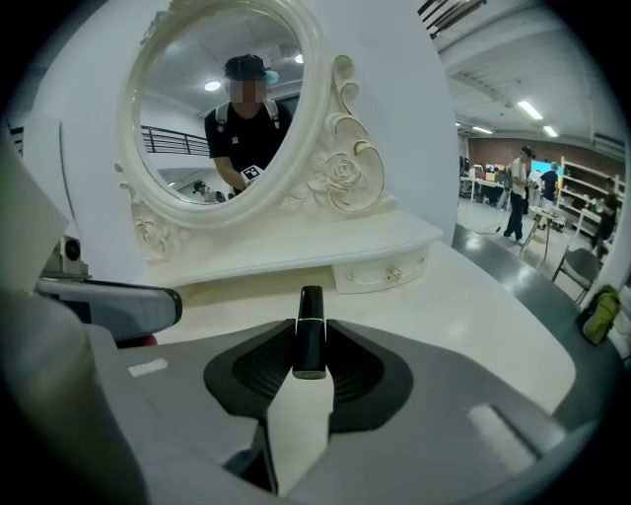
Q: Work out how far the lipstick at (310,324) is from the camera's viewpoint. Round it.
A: 4 in.
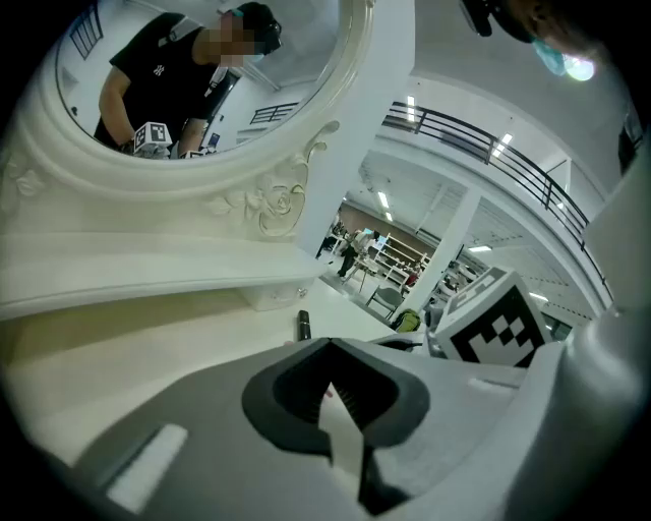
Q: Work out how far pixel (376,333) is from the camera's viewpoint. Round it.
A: 15 in.
